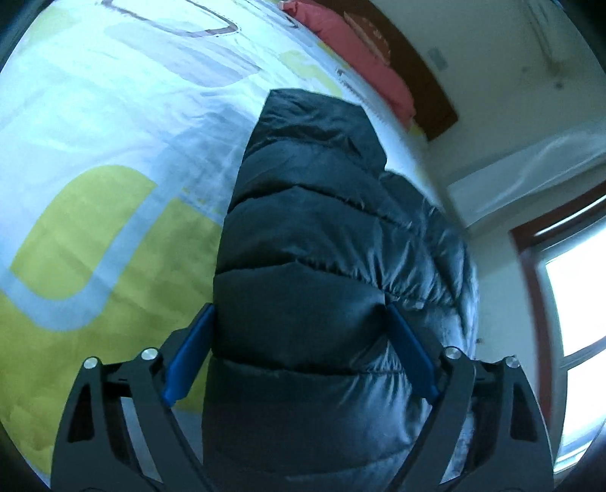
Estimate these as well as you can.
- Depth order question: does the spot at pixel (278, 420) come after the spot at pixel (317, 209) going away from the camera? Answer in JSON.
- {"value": false}
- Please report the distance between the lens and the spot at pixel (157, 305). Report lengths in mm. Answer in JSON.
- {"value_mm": 122}
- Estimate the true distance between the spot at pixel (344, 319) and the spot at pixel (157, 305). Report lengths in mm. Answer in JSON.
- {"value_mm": 111}
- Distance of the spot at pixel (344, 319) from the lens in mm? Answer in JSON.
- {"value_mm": 98}
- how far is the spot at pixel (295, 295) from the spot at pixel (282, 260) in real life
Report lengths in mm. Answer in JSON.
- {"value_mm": 17}
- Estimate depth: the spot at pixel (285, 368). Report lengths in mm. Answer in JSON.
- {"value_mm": 86}
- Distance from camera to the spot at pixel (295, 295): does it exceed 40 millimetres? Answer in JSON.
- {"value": true}
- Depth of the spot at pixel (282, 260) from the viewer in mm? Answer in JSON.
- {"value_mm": 103}
